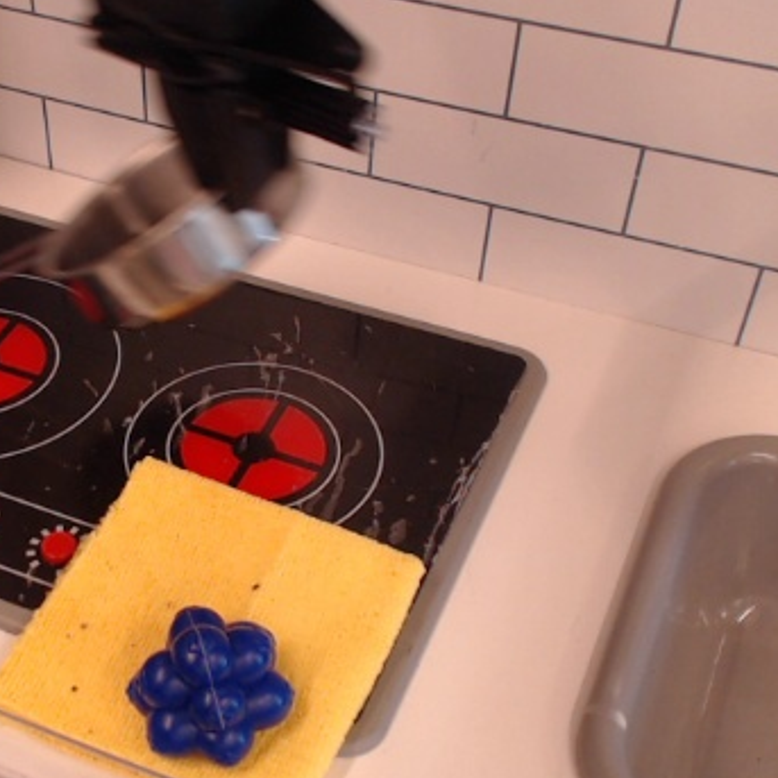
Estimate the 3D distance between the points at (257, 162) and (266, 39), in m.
0.04
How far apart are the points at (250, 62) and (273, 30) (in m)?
0.01
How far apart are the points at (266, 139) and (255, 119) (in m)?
0.01
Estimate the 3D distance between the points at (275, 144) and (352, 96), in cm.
5.3
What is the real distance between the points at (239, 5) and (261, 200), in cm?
6.7
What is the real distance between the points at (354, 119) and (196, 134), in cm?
6.1
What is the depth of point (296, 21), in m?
0.38
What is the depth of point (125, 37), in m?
0.42
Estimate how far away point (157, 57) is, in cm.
40.0
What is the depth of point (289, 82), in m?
0.39
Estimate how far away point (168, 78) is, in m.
0.40
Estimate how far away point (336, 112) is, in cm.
37.8
